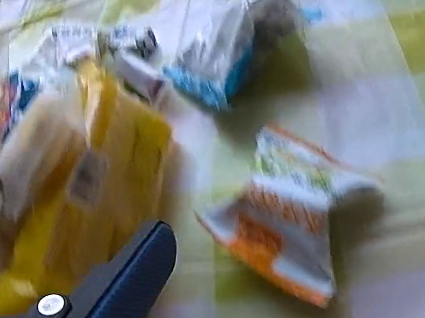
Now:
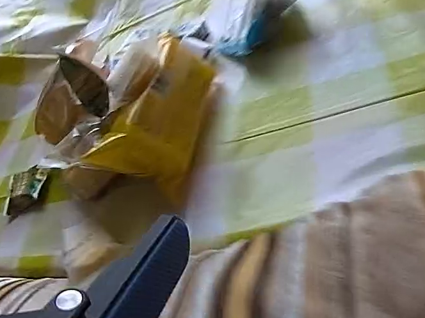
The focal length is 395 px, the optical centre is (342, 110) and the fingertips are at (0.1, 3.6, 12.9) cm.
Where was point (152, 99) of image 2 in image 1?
[75, 216]
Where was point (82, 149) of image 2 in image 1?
out of view
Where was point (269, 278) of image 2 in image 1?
out of view
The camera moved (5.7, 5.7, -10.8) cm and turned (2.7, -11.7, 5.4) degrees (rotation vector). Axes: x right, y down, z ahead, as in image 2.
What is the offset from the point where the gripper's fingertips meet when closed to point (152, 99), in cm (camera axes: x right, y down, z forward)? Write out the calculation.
Same point in image 1: (75, 216)
Lens distortion: too large to triangulate
Depth by eye ≈ 23.5 cm
Right of the camera ≈ -12.3 cm
Down from the camera ≈ -0.7 cm
Offset = (right, down, depth) - fingertips = (-12.3, -0.7, 23.5) - (0.1, 3.6, 12.9) = (-12.4, -4.3, 10.6) cm
Would closing now pinch that exact spot? no
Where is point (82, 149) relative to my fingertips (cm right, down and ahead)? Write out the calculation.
Same point in image 1: out of view, so can't triangulate
Depth by eye ≈ 22.8 cm
Right of the camera ≈ -17.8 cm
Down from the camera ≈ 2.7 cm
Offset = (right, down, depth) - fingertips = (-17.8, 2.7, 22.8) - (0.1, 3.6, 12.9) = (-17.9, -0.9, 9.9) cm
Would closing now pinch that exact spot? no
